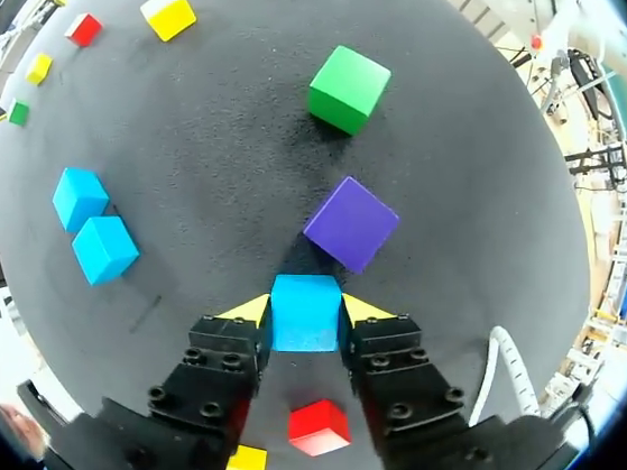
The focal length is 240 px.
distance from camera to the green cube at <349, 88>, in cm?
9.5 centimeters
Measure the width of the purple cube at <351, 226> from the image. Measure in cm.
3.0 centimeters
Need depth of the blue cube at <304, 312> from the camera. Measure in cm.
9.5 centimeters
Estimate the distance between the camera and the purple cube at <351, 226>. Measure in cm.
9.4 centimeters
